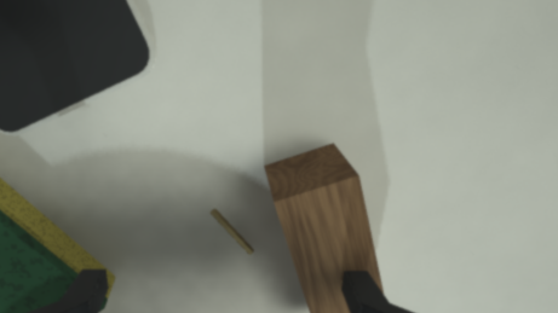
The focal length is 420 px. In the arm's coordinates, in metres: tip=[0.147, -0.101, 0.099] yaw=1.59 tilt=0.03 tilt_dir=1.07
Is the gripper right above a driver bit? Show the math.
Driver bit: pixel (231, 231)
Where the gripper would land: (223, 232)
Offset right in the image ≈ 0.003 m
Offset up in the image ≈ 0.003 m
Image right, in the arm's axes = (cos(yaw), sin(yaw)) = (cos(1.59), sin(1.59)) = (-0.019, 1.000)
Image up, in the arm's axes = (-sin(yaw), cos(yaw)) = (-1.000, -0.019)
Move = offset right × image right + offset up × image up = 0.003 × (-0.019, 1.000) + 0.003 × (-1.000, -0.019) = (-0.003, 0.003) m
New position = tip + move = (0.147, -0.101) + (-0.003, 0.003) = (0.144, -0.098) m
Distance to move = √((-0.003)² + 0.003²) = 0.004 m
Lined up (within 0.02 m)? 0.004 < 0.02, so yes
